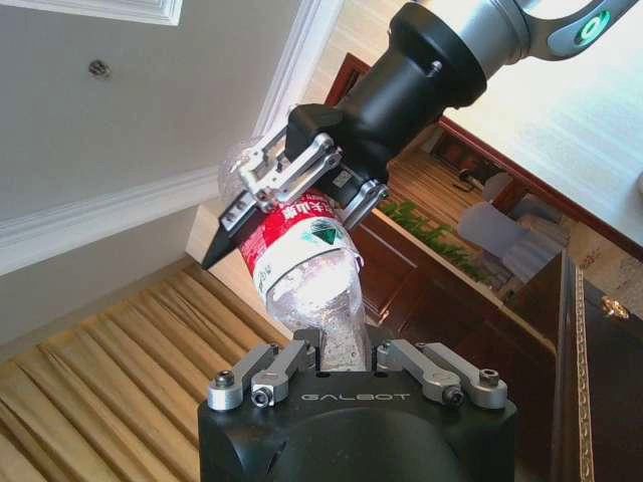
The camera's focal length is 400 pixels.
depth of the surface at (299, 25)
217.4 cm
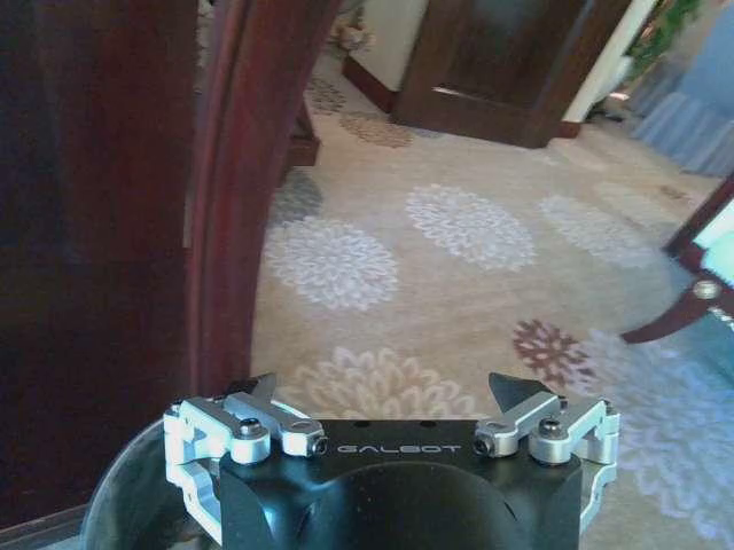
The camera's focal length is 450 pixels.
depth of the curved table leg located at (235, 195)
38.7 cm
